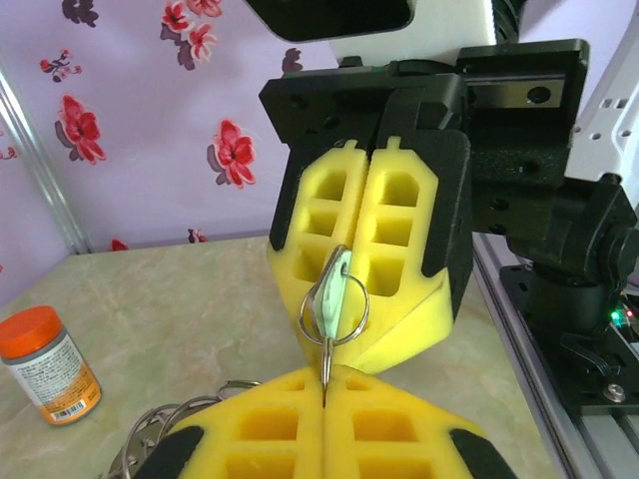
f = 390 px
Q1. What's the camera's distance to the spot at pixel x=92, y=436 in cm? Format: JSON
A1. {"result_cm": 35.9}

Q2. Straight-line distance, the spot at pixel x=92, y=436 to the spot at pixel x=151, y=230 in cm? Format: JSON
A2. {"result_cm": 47.4}

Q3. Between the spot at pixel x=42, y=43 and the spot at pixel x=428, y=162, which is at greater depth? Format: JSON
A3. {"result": "spot at pixel x=42, y=43"}

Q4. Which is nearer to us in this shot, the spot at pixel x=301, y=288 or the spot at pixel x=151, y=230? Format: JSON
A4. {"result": "spot at pixel x=301, y=288"}

